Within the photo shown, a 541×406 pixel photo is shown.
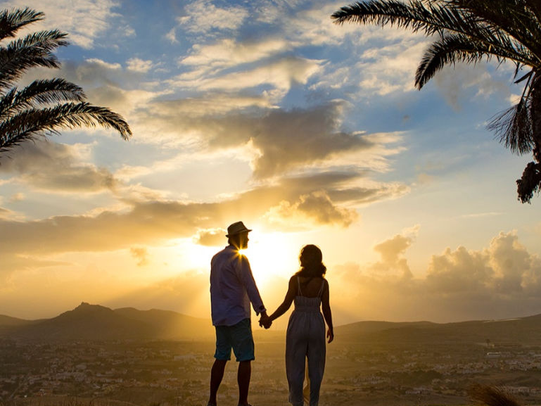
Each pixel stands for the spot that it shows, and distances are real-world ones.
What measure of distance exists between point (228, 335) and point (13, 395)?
1041 inches

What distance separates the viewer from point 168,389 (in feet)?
100

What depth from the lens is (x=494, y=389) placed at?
960 centimetres

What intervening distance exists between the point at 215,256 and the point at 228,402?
63.0 feet

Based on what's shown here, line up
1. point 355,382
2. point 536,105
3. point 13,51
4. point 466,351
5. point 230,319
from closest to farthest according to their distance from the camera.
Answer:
point 230,319 → point 536,105 → point 13,51 → point 355,382 → point 466,351

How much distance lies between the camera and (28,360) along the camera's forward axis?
5587 centimetres

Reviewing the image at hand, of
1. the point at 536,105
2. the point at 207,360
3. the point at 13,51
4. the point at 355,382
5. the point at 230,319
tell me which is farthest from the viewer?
the point at 207,360

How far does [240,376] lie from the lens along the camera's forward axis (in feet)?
25.0

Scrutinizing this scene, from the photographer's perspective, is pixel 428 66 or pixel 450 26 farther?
pixel 428 66

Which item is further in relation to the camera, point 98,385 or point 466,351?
point 466,351

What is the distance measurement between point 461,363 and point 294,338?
41.9m

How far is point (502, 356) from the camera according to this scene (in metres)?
52.3

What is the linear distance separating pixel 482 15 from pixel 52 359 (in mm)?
52095

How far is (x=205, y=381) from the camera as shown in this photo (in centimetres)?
3545

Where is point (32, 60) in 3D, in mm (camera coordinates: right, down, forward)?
(-5248, -3139, 13373)

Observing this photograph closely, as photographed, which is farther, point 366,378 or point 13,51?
point 366,378

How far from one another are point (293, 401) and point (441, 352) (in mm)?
57238

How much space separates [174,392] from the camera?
29.4m

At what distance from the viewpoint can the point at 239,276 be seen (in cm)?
775

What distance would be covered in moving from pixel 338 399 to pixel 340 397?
1.85 feet

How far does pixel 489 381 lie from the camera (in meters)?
30.4

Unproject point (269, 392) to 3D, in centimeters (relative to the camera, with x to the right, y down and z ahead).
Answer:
(-3, 957, 3087)

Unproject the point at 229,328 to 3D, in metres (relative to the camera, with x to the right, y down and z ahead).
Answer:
(-0.52, 1.59, 7.72)
